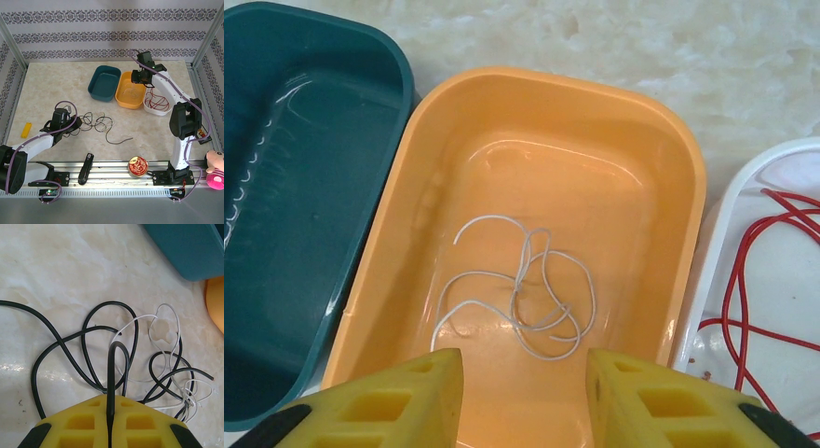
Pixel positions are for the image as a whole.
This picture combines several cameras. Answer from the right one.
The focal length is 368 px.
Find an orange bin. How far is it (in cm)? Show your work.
Position in the image: (531, 79)
Edge pixels: (376, 215), (679, 313)
Apparent span = √((679 − 376)² + (313 − 215)²) = 318 px
Actual span ≈ 16.3 cm
Distance = focal length × actual span / apparent span = 368 × 16.3 / 318 = 18.9 cm
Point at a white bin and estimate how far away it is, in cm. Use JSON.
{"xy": [709, 243], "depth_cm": 17.4}
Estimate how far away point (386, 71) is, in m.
0.250
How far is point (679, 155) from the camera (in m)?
0.191
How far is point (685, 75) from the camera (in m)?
0.256
